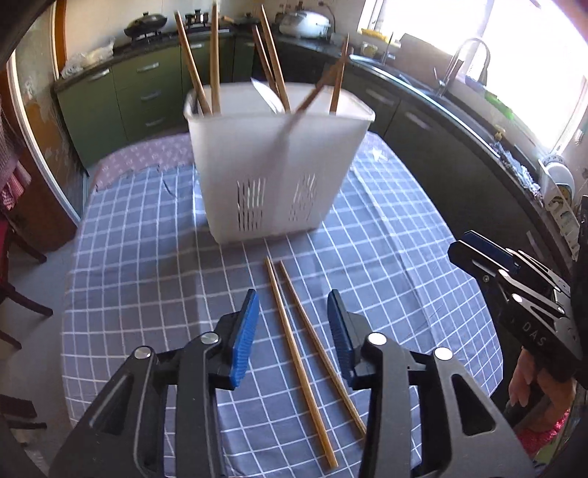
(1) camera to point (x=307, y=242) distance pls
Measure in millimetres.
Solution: About 271 mm.
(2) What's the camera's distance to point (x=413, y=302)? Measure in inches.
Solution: About 9.8 in.
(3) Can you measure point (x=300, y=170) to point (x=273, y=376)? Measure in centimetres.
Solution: About 18.7 cm.
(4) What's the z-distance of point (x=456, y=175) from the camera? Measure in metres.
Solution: About 0.599 m.
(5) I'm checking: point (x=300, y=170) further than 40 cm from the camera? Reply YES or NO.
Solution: NO.
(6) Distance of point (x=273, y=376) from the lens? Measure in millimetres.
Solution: About 184 mm.
